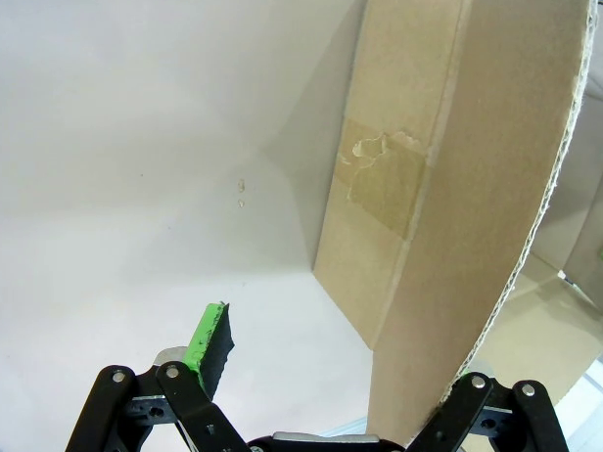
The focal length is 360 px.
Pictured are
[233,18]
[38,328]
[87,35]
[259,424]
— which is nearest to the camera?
[87,35]

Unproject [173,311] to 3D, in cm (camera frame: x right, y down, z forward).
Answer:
(-11.0, 7.3, 28.6)

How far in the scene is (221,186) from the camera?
25.3 centimetres

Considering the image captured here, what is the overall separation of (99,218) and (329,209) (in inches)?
6.95

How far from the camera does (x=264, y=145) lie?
0.25 meters

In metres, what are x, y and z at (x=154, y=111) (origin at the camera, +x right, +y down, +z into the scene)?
(-0.095, -0.074, 0.207)

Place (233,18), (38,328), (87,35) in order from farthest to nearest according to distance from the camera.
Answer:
(38,328) > (233,18) > (87,35)

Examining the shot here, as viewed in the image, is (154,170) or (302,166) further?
(302,166)

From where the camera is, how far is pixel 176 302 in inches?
11.16

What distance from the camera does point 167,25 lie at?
0.18 metres

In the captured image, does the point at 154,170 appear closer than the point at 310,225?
Yes

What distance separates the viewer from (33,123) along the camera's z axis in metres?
0.17

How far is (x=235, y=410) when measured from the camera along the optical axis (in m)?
0.39

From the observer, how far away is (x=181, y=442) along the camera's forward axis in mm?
376

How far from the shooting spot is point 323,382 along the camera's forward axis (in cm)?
43.8

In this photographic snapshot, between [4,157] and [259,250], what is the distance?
213 mm

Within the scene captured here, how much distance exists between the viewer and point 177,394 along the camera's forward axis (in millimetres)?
82

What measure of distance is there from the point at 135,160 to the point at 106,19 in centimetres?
9.7

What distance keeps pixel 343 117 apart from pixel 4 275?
294 millimetres

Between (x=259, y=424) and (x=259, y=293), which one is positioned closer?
(x=259, y=293)

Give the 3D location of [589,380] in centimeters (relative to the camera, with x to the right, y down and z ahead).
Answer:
(148.5, 78.7, 125.7)

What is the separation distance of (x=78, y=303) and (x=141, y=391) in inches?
8.07

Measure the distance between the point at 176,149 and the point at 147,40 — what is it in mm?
76
